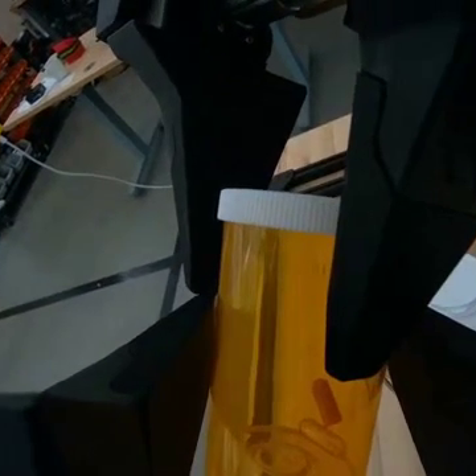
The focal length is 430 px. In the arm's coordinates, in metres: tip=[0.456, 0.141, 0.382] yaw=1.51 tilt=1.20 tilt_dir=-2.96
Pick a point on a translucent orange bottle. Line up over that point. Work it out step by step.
Translucent orange bottle: pixel (294, 417)
Going straight down, the gripper lands at: (305, 316)
Gap right in the picture ≈ -0.002 m
Gap up in the picture ≈ -0.026 m
Picture right, in the arm's axes = (cos(yaw), sin(yaw)) = (cos(1.51), sin(1.51)) = (0.061, 0.998)
Picture up, in the arm's axes = (-sin(yaw), cos(yaw)) = (-0.998, 0.061)
Move = gap right × picture right + gap up × picture up = -0.002 × (0.061, 0.998) + (-0.026) × (-0.998, 0.061) = (0.026, -0.004) m
Goal = tip + move = (0.456, 0.141) + (0.026, -0.004) = (0.482, 0.137) m
Distance to move = √(0.026² + (-0.004)²) = 0.026 m
Lined up already (within 0.02 m)? 0.026 ≥ 0.02, so no
